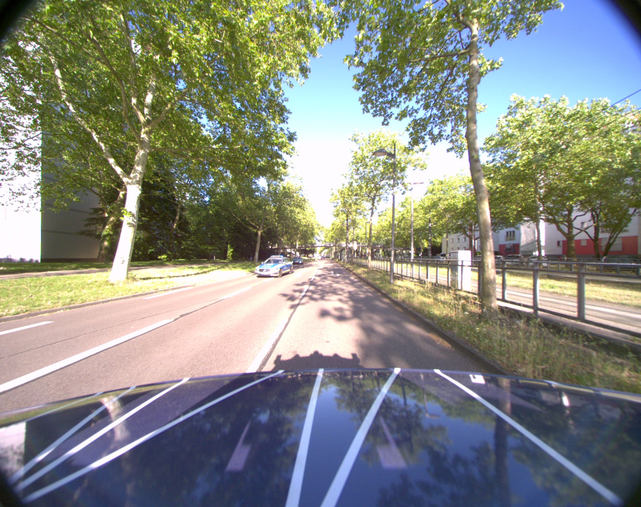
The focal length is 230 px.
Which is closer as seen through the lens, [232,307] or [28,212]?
[232,307]

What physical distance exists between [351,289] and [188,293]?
7642 mm

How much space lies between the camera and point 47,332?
534 cm

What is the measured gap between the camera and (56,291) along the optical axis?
839cm

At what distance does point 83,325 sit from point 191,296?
4143 mm

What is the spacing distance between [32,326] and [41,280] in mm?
5892

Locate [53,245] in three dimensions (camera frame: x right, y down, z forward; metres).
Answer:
(-28.54, -1.14, 23.91)

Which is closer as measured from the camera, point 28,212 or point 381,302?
point 381,302

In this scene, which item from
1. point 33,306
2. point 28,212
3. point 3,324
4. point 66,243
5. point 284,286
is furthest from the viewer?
point 66,243

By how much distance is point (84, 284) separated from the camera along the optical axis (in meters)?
9.60

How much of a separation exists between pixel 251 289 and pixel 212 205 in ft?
113

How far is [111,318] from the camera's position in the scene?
21.2 ft

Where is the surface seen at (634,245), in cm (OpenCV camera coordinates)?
(4187, -136, 3013)

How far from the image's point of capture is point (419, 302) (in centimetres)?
656

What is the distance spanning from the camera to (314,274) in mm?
19488

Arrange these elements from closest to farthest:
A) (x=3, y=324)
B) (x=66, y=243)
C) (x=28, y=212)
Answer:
(x=3, y=324), (x=28, y=212), (x=66, y=243)

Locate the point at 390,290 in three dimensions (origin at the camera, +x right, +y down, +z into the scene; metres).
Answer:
(2.73, 1.36, 8.92)

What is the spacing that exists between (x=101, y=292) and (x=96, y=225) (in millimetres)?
28759

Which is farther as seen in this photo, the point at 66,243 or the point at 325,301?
the point at 66,243

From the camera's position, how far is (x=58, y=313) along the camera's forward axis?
22.1 feet

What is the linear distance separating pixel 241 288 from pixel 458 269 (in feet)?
33.2

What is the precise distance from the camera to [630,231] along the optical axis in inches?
1199

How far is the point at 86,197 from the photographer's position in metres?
27.6
